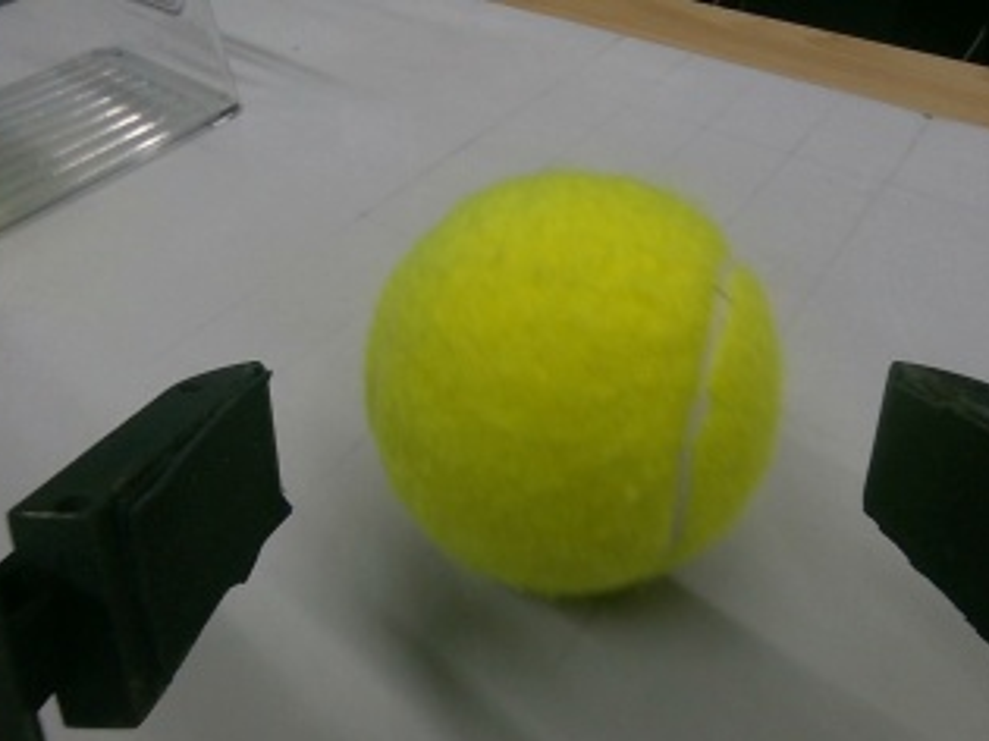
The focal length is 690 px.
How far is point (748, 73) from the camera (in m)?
0.257
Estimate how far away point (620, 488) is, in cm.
8.6
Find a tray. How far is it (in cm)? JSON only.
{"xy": [73, 120], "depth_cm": 24.3}
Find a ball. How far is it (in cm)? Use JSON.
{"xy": [576, 384], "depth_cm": 8.3}
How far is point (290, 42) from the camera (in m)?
0.287
